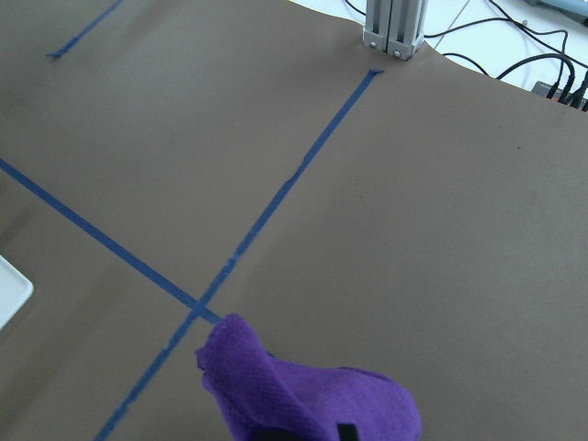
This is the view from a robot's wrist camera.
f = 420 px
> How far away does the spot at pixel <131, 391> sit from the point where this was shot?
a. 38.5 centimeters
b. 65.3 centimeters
a
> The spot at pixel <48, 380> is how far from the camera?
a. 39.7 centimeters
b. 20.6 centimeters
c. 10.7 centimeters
a
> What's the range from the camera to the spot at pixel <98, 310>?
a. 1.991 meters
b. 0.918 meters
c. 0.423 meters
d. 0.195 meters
c
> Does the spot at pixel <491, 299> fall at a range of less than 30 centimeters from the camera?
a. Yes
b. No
b
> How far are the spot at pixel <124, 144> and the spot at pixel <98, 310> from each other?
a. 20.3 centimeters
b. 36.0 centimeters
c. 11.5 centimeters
a
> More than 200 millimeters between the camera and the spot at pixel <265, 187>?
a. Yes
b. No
a
